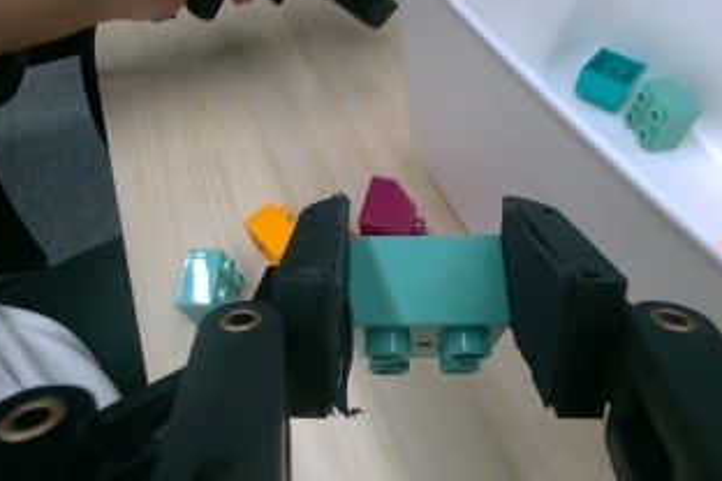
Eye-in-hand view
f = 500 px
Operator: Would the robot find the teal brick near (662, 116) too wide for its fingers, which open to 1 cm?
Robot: yes
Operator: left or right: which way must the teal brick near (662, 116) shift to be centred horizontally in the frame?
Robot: left
